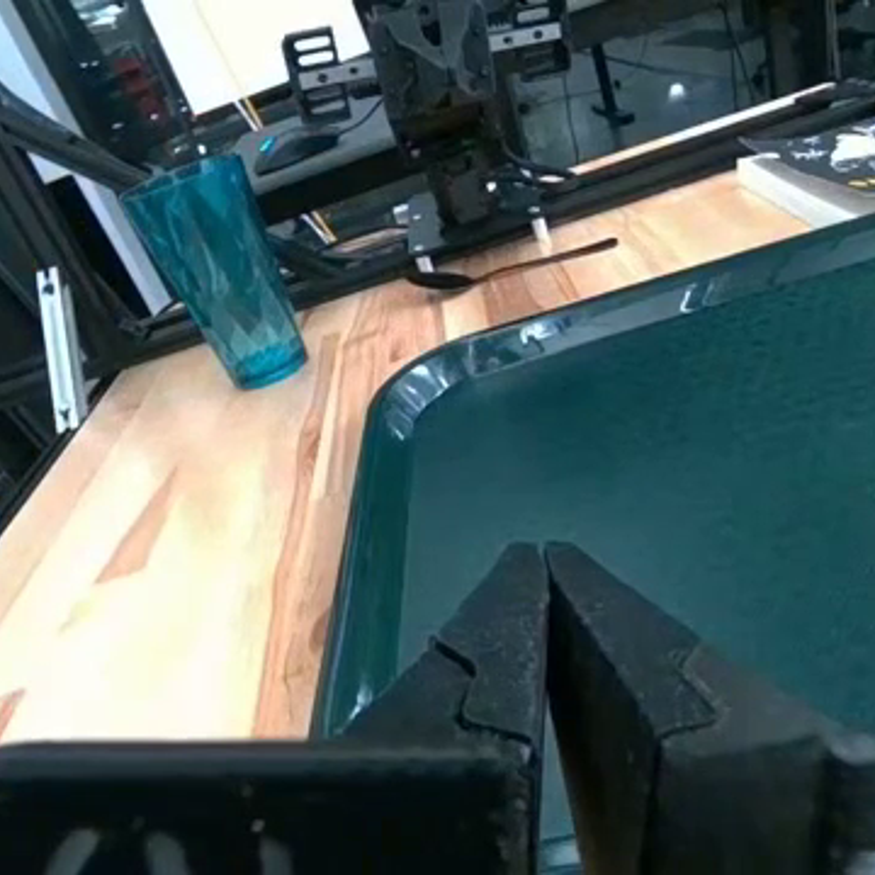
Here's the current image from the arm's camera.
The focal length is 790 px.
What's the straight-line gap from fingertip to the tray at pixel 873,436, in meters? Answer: 0.275
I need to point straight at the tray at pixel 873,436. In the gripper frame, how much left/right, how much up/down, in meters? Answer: right 0.158, then down 0.060
